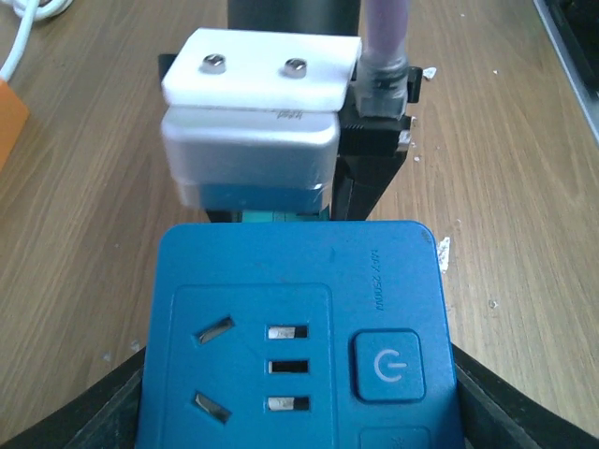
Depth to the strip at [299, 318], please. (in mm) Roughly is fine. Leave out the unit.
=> 74
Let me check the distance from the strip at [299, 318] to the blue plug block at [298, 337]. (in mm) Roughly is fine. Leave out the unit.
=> 4
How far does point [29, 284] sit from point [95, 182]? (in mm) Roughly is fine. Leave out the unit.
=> 76
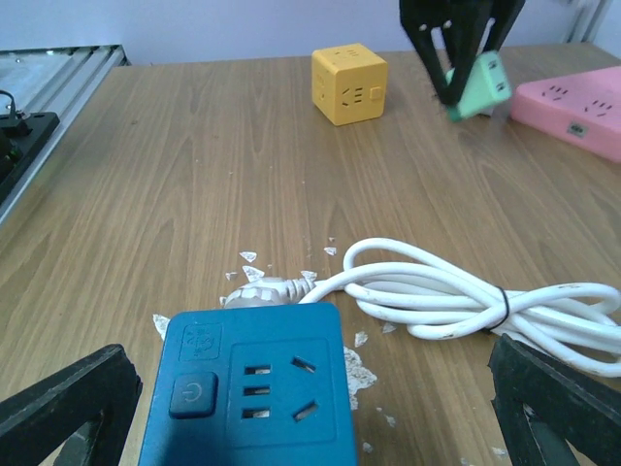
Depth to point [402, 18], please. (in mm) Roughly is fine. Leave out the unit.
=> 293
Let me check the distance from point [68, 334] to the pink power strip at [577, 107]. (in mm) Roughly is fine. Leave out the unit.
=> 459
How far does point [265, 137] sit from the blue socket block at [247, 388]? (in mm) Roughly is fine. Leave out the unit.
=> 310
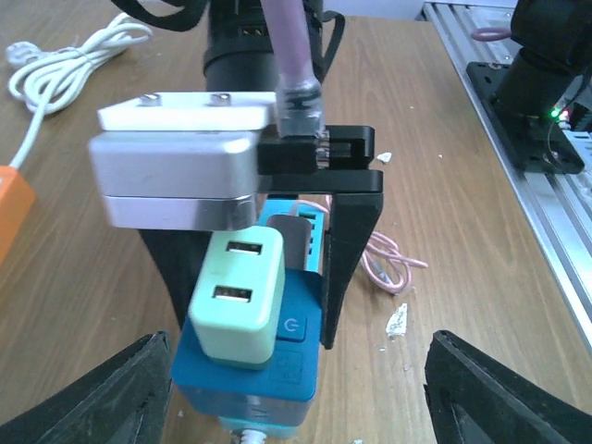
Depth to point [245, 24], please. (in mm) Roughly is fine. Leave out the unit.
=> 169
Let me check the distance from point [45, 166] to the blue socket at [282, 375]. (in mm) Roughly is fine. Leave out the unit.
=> 318
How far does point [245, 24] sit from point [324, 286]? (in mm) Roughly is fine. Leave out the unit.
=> 127
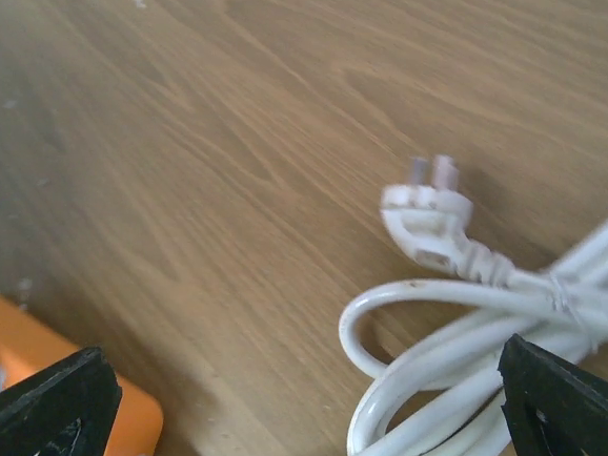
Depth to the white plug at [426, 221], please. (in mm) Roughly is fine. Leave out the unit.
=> 156
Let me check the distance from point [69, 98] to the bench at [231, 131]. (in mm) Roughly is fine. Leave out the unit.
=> 142
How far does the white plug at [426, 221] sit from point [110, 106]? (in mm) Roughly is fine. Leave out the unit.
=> 225
